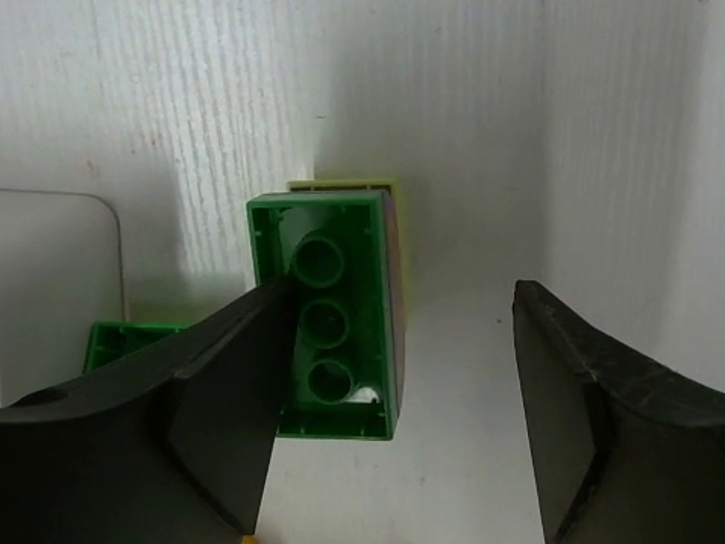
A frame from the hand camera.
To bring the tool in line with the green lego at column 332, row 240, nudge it left.
